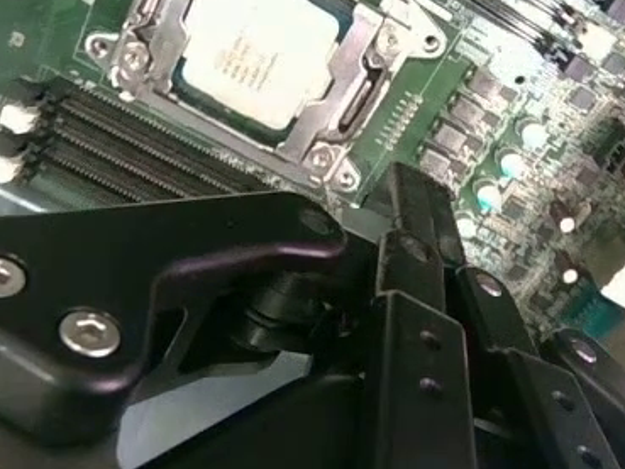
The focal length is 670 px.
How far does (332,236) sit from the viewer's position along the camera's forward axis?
0.371 ft

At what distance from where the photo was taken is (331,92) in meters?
0.223

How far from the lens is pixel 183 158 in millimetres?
247

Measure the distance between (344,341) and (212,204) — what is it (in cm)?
3.0

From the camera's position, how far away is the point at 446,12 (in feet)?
0.699

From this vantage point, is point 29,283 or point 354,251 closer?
point 29,283

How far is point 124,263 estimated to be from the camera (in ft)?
0.276

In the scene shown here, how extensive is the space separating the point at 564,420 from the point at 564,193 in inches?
6.68

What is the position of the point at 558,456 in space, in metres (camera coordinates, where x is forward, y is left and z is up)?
(0.079, -0.030, -0.027)

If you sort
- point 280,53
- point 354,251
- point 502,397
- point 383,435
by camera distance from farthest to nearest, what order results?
point 280,53, point 354,251, point 502,397, point 383,435

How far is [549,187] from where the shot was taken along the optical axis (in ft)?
0.784

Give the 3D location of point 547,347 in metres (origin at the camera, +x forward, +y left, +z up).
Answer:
(0.115, -0.041, -0.020)

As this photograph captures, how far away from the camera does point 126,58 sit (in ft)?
0.743

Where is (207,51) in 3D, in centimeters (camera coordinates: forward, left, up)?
(22.0, 3.4, 5.9)

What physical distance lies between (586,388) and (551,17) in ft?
0.467

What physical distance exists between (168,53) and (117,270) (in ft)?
0.511

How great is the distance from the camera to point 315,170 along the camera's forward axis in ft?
0.787

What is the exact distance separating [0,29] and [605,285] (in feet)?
0.731

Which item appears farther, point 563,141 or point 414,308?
point 563,141

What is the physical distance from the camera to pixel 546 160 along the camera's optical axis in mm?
234

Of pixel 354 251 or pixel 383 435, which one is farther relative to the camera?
pixel 354 251

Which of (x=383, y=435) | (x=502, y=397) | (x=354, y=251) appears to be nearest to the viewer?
(x=383, y=435)

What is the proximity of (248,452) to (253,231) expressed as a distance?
4.1 cm
